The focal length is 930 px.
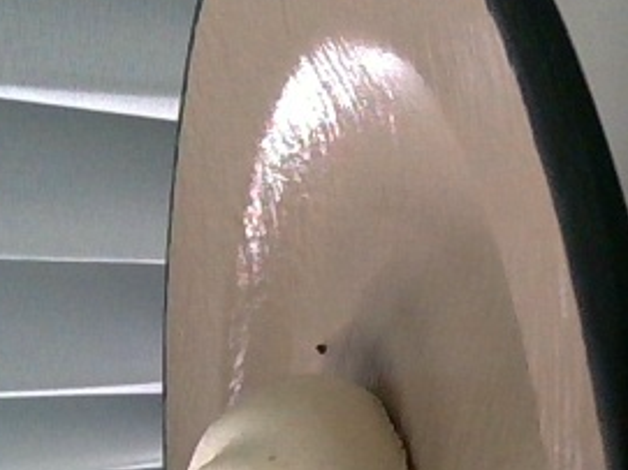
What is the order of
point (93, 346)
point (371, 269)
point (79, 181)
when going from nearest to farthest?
point (371, 269)
point (79, 181)
point (93, 346)

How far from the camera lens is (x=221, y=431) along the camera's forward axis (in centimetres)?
15.6

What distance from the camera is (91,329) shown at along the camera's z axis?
56.1cm

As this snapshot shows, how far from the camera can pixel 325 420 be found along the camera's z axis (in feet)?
0.493

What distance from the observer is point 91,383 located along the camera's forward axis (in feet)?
1.888

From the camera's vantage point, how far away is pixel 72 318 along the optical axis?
55.6 cm

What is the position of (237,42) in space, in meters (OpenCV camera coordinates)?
(-0.014, -0.038, 0.197)

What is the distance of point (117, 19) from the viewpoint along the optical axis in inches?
13.55

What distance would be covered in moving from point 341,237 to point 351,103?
0.092 feet

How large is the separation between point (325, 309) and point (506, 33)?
12.2cm

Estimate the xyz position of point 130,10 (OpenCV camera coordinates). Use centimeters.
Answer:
(-6.1, -7.6, 34.4)

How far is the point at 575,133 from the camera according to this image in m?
0.067

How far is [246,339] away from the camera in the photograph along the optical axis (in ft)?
0.754

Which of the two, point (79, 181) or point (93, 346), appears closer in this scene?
point (79, 181)

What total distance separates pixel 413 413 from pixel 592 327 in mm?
93

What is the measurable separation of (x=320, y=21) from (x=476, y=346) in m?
0.063

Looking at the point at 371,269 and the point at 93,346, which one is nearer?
the point at 371,269

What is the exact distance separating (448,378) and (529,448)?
25 mm

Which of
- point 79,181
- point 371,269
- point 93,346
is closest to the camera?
point 371,269

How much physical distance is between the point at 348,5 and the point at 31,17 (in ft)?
0.714

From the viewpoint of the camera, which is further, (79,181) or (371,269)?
(79,181)

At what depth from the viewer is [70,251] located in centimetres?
45.4

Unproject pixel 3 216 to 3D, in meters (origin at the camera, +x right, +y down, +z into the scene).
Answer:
(-0.134, -0.006, 0.439)
